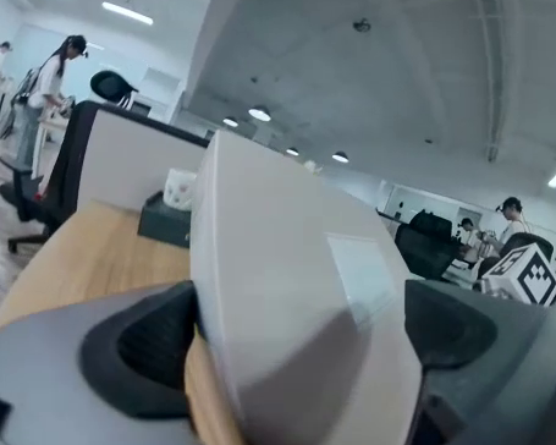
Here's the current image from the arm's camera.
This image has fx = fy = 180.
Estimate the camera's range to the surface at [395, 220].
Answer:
about 54.9 in
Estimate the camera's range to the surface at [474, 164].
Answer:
about 104.5 in
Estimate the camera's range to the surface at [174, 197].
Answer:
about 16.8 in
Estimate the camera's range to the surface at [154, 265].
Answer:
about 12.7 in
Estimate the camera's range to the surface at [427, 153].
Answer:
about 142.9 in
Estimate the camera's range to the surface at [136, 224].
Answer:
about 16.5 in
